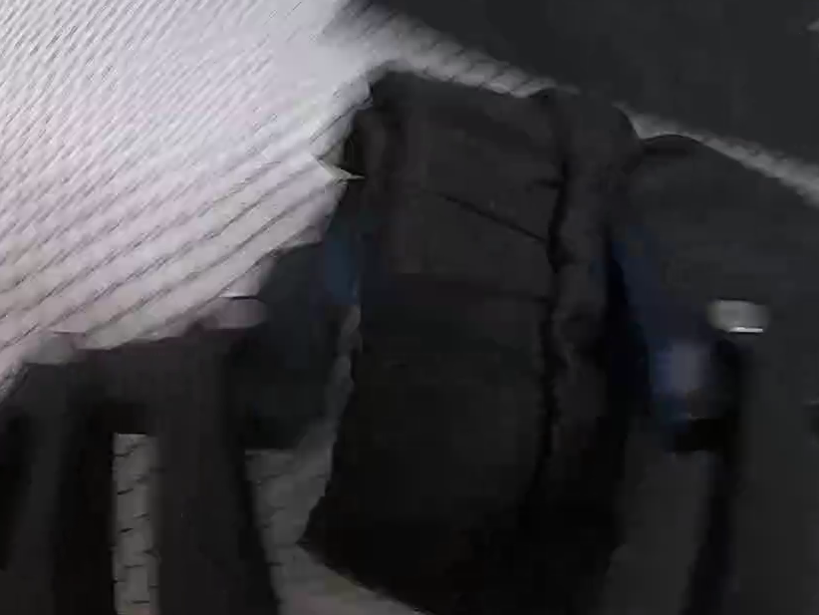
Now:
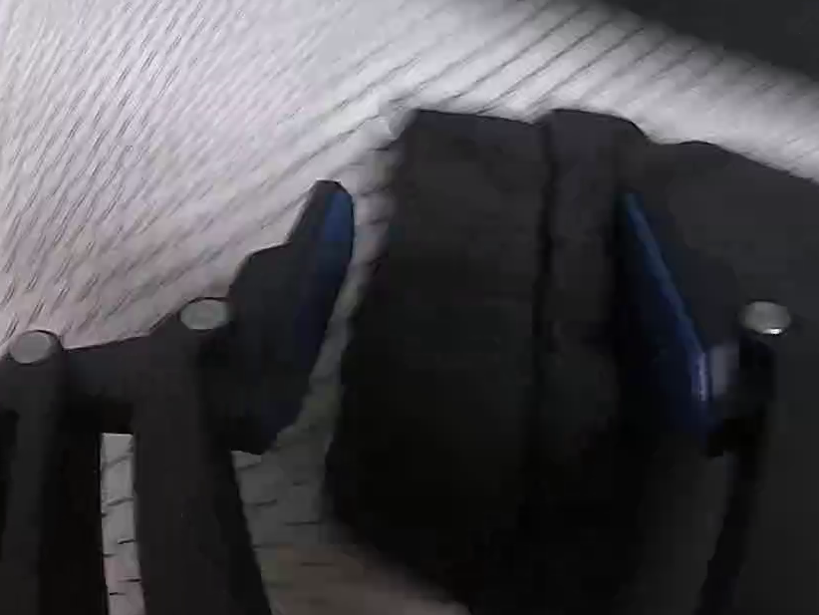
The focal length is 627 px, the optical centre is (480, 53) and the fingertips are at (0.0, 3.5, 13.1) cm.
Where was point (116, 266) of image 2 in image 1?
[81, 299]
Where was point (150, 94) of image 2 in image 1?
[111, 142]
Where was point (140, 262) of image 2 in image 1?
[104, 296]
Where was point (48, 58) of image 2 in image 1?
[16, 101]
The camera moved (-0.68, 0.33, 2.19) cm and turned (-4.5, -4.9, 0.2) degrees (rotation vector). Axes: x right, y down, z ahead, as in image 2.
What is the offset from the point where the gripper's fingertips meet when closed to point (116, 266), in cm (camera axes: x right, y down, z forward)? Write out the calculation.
In image 1: (81, 299)
Lens distortion: too large to triangulate
Depth ≈ 16.0 cm
Right of the camera ≈ -11.2 cm
Down from the camera ≈ 6.5 cm
From the fingertips = (right, down, depth) - fingertips = (-11.2, 6.5, 16.0) - (0.0, 3.5, 13.1) = (-11.2, 3.0, 2.9) cm
Would the fingertips close on that exact spot? no
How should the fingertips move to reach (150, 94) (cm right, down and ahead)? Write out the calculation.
In image 1: (111, 142)
Lens distortion: too large to triangulate
Depth ≈ 19.8 cm
Right of the camera ≈ -11.6 cm
Down from the camera ≈ 1.4 cm
From the fingertips = (right, down, depth) - fingertips = (-11.6, 1.4, 19.8) - (0.0, 3.5, 13.1) = (-11.6, -2.1, 6.7) cm
Would the fingertips close on that exact spot? no
